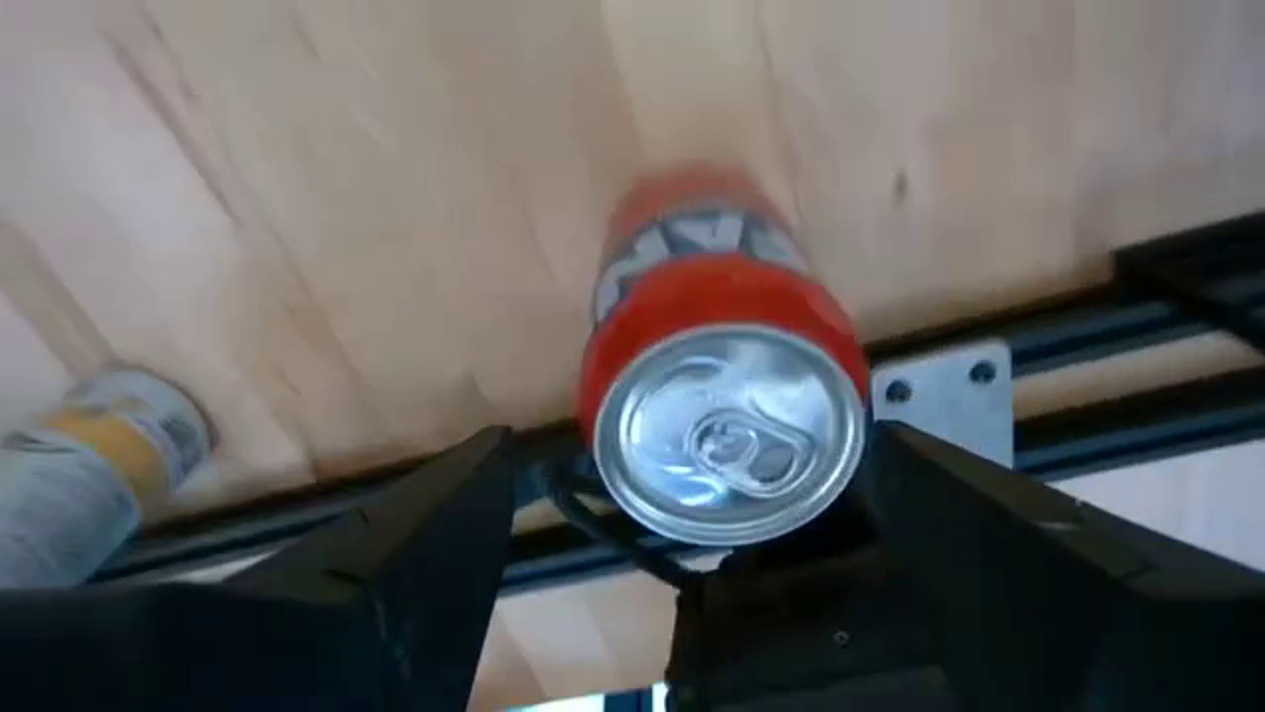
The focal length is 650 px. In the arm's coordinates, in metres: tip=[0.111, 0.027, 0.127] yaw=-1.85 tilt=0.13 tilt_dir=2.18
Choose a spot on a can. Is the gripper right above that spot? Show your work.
Can: pixel (722, 372)
Where the gripper would land: (690, 429)
Error right in the picture ≈ 0.005 m
Error up in the picture ≈ 0.011 m
Picture right, in the arm's axes = (cos(yaw), sin(yaw)) = (cos(-1.85), sin(-1.85)) = (-0.276, -0.961)
Picture up, in the arm's axes = (-sin(yaw), cos(yaw)) = (0.961, -0.276)
Move = error right * picture right + error up * picture up = 0.005 * (-0.276, -0.961) + 0.011 * (0.961, -0.276) = (0.009, -0.008) m
Goal = tip + move = (0.111, 0.027) + (0.009, -0.008) = (0.120, 0.019) m
Length of the move = sqrt(0.009^2 + (-0.008)^2) = 0.012 m
Lined up (within 0.02 m)? 0.012 < 0.02, so yes
